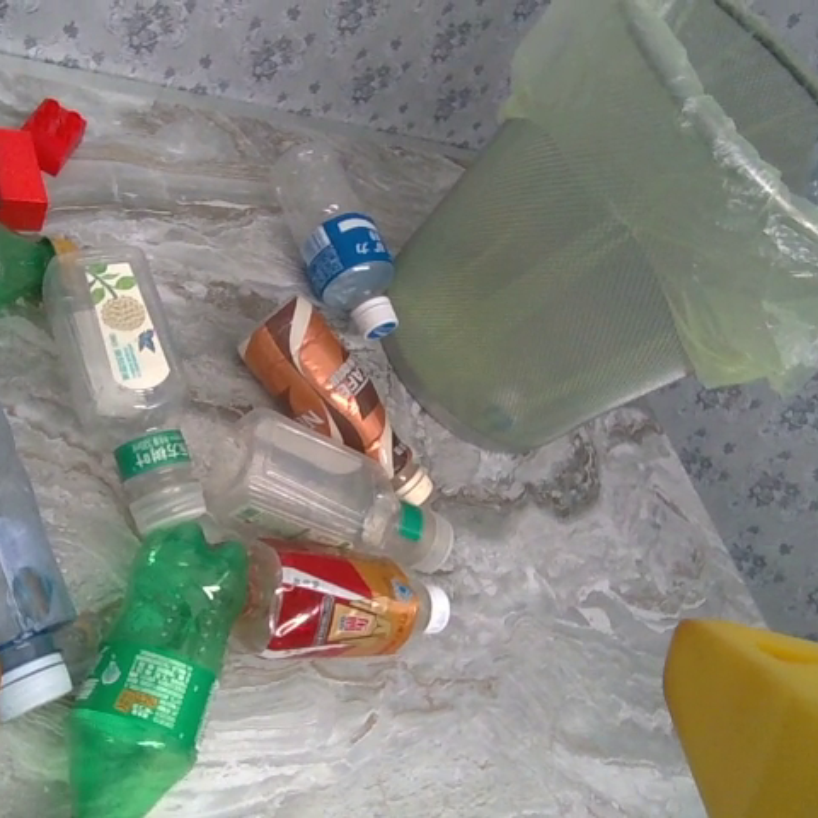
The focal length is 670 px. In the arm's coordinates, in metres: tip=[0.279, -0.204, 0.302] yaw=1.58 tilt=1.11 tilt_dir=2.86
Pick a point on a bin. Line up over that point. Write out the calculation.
Bin: pixel (583, 273)
Going straight down, the gripper lands at: (22, 787)
Offset right in the image: about 0.235 m
Offset up in the image: about 0.271 m
Image right, in the arm's axes = (cos(yaw), sin(yaw)) = (cos(1.58), sin(1.58)) = (-0.009, 1.000)
Image up, in the arm's axes = (-sin(yaw), cos(yaw)) = (-1.000, -0.009)
Move = offset right * image right + offset up * image up = 0.235 * (-0.009, 1.000) + 0.271 * (-1.000, -0.009) = (-0.273, 0.233) m
Goal = tip + move = (0.279, -0.204) + (-0.273, 0.233) = (0.006, 0.029) m
Distance to move = sqrt((-0.273)^2 + 0.233^2) = 0.359 m
Lined up before the move (within 0.02 m)? 0.359 >= 0.02, so no
